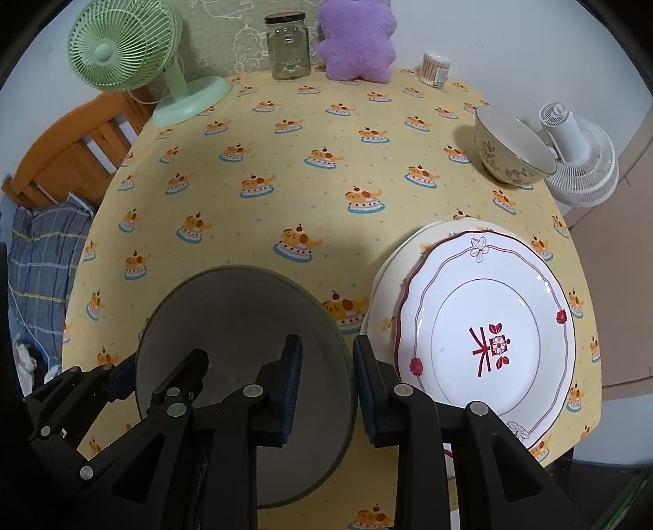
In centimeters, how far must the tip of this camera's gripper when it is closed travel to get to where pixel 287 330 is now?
2.4

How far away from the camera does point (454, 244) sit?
6.55 inches

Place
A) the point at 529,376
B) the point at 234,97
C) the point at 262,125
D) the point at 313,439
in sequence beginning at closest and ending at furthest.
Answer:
the point at 313,439 → the point at 529,376 → the point at 262,125 → the point at 234,97

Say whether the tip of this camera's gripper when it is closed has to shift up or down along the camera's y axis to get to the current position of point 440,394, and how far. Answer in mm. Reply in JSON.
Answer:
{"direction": "down", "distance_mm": 42}

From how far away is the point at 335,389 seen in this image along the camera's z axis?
11.0cm

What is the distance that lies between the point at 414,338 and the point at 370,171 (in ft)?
0.622

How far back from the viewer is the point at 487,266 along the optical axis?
172mm

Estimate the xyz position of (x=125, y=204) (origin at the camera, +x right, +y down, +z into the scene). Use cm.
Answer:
(-27.4, -10.3, 25.3)

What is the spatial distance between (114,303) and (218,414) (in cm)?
24.3

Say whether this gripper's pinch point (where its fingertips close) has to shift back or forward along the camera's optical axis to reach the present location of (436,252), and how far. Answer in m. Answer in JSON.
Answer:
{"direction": "forward", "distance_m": 0.034}

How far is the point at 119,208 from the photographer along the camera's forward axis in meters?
0.252

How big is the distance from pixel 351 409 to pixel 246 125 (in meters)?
0.360

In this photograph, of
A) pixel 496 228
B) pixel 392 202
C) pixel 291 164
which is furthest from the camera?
pixel 291 164

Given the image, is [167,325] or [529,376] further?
[529,376]

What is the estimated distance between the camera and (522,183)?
213 millimetres

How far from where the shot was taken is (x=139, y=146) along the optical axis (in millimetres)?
302

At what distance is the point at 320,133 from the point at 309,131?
1.5cm

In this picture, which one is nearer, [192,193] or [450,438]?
[450,438]

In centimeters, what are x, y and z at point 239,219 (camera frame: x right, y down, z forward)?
(-8.4, -6.0, 23.5)

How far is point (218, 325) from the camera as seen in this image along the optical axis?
0.140 m

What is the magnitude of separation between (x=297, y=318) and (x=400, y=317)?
0.211ft

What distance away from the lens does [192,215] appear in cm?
24.0

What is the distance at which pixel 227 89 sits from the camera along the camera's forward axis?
34.3cm

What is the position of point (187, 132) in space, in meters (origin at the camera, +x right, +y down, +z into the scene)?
(-0.214, -0.230, 0.301)

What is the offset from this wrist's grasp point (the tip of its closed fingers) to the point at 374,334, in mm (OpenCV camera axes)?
(30, -2, 24)

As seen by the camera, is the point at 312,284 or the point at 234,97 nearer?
the point at 312,284

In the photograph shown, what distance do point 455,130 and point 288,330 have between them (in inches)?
14.46
